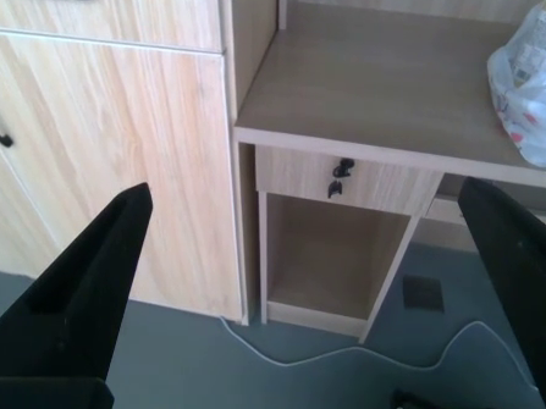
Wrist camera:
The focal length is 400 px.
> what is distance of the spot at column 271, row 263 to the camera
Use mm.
Roughly 918 mm.
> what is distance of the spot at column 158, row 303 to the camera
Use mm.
Roughly 968 mm.
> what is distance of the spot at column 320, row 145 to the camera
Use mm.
Roughly 560 mm.
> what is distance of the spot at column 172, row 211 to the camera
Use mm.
Roughly 716 mm.
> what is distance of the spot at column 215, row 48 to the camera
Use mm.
Roughly 488 mm.
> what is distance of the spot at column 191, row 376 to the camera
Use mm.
Roughly 937 mm.
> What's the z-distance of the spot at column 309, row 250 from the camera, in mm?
Depth: 1046 mm.
